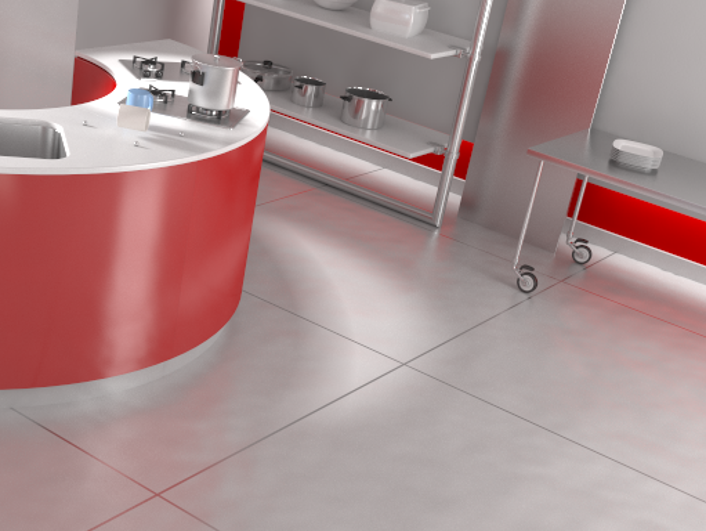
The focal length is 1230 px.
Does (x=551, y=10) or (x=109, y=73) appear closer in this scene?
(x=109, y=73)

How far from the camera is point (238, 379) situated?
15.2ft

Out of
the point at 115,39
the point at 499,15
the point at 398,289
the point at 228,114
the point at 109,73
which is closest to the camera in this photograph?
the point at 228,114

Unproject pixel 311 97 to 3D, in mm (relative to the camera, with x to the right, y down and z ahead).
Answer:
(-233, -918, 6830)

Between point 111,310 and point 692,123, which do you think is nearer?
point 111,310

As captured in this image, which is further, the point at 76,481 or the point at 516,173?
the point at 516,173

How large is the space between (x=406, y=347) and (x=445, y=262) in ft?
3.62

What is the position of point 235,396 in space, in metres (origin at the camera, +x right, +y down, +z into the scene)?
(-0.43, 0.48, 4.50)

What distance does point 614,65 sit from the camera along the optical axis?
6.28 meters

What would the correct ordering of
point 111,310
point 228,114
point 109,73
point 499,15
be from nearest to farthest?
point 111,310
point 228,114
point 109,73
point 499,15

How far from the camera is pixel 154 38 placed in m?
7.44

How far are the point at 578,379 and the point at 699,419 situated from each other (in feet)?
1.64

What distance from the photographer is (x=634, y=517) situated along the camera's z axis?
423 cm

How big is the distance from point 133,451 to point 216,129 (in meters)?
1.24

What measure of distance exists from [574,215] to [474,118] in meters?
0.79

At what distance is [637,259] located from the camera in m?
6.72

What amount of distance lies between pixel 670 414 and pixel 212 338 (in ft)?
6.14

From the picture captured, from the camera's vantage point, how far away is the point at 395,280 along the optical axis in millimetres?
5844

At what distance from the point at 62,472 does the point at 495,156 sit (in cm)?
352

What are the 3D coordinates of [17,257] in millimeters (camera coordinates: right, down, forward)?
(-1076, -27, 3869)

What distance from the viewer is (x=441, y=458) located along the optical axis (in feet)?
14.3

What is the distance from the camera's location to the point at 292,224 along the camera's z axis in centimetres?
629

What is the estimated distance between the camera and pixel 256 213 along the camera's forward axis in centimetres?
635
